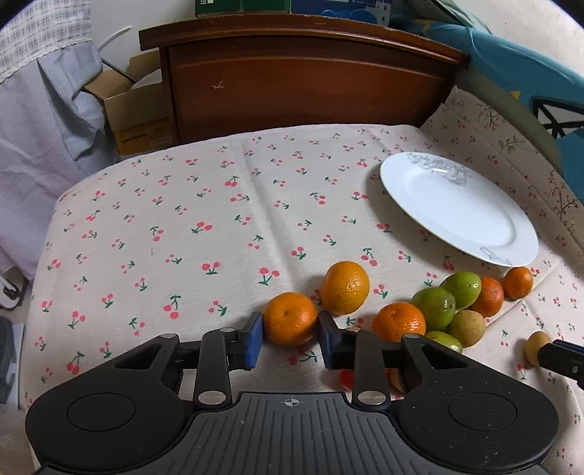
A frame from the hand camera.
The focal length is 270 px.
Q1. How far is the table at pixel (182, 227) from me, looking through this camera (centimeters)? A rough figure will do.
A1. 22

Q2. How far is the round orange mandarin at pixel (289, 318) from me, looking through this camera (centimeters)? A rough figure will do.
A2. 15

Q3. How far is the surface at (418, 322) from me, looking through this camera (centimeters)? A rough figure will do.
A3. 15

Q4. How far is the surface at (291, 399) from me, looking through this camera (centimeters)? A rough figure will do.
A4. 6

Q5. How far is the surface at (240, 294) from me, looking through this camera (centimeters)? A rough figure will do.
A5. 18

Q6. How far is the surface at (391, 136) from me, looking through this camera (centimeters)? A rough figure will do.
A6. 36

